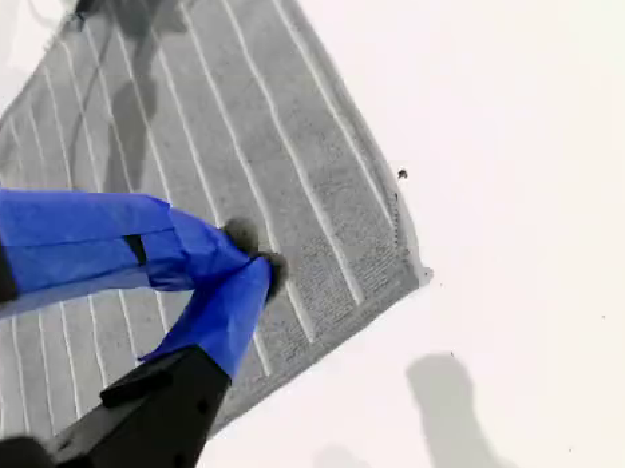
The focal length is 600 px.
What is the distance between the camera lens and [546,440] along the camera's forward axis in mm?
154

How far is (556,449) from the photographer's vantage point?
0.153 metres

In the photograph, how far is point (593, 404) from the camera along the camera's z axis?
149 mm

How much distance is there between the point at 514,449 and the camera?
15.9cm

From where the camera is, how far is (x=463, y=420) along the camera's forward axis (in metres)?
0.167

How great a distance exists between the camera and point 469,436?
6.51 inches

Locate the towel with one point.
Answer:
(208, 110)
